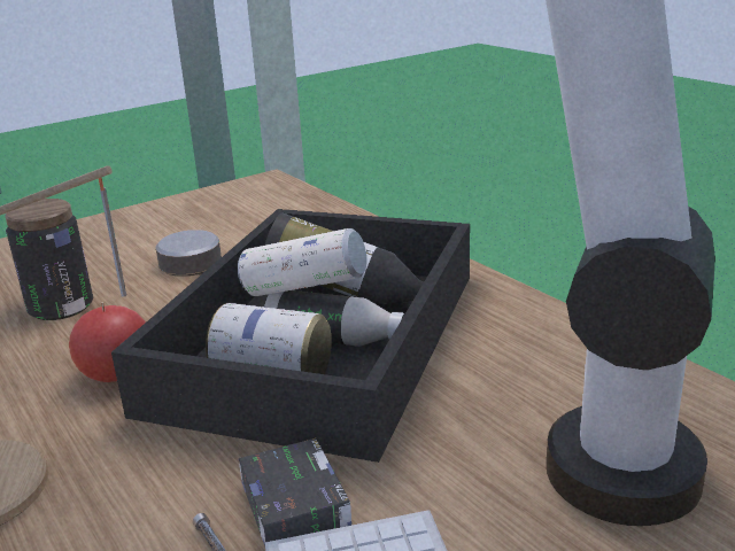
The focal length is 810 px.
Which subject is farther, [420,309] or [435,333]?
[435,333]

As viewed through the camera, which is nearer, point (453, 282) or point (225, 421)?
point (225, 421)

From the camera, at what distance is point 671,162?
54.0cm

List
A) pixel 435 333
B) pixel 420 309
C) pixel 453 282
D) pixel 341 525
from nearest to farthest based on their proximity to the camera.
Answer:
pixel 341 525
pixel 420 309
pixel 435 333
pixel 453 282

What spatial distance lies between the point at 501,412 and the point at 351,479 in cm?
16.6

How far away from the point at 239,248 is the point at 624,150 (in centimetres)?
54.3

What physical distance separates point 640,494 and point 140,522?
0.394 metres

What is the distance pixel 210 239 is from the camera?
110.3cm

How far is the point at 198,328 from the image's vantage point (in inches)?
34.86

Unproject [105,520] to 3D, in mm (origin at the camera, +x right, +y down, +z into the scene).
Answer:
(-214, 200, 664)

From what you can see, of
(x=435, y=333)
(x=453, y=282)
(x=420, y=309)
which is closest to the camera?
(x=420, y=309)

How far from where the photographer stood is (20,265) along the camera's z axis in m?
0.956

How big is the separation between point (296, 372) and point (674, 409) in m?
0.311

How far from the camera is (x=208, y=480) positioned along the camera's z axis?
0.703 meters

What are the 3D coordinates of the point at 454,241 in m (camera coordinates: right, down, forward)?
(0.102, -0.040, 0.956)

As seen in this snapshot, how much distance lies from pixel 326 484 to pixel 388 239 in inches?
17.50

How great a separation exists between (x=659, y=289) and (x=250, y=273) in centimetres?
45.5

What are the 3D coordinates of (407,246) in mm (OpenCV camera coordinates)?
(50, -37, 1030)

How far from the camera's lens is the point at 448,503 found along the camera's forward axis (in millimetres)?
662

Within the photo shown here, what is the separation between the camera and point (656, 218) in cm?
54.8

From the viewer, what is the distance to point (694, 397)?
77.8cm

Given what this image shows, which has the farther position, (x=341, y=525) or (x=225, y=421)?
(x=225, y=421)

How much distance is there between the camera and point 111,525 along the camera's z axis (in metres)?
0.658
